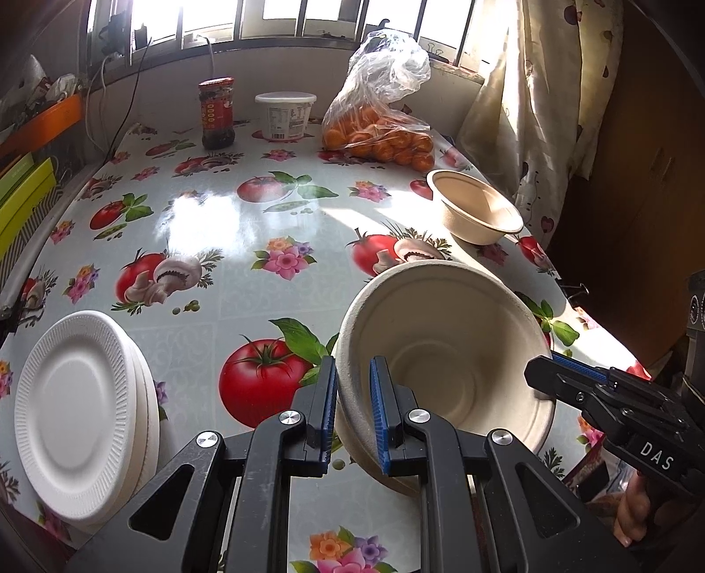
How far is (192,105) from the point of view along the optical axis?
0.440m

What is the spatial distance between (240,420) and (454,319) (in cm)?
15.7

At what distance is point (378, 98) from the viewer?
1.247 feet

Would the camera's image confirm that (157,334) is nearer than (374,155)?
Yes

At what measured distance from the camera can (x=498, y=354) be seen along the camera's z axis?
0.160 metres

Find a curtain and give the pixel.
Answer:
[529,110]

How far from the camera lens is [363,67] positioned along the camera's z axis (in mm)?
327

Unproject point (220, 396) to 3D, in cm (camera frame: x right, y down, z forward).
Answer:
(-8.9, 6.9, 16.1)

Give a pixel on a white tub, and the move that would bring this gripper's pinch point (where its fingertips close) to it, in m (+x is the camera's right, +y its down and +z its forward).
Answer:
(285,115), offset (-0.117, -0.360, 0.269)

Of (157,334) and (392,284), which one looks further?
(157,334)

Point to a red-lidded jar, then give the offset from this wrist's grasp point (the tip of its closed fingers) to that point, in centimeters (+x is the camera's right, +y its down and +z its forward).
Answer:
(217, 113), offset (-23.4, -35.6, 22.2)

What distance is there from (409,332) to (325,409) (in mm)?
96

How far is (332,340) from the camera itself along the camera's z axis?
0.666ft

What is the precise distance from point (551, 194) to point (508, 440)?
0.675 meters

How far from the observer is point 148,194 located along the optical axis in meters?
0.297

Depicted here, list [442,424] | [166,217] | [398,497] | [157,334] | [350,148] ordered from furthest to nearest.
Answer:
[350,148] → [166,217] → [157,334] → [398,497] → [442,424]

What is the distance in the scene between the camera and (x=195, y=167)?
0.354 metres

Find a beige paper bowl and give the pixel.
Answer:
(441, 344)

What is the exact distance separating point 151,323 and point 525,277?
0.405 meters

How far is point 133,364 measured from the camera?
0.440ft

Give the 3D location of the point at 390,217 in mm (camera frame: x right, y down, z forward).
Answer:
(49, -96, 317)

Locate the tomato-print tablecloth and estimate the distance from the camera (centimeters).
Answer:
(212, 221), 27.1 centimeters
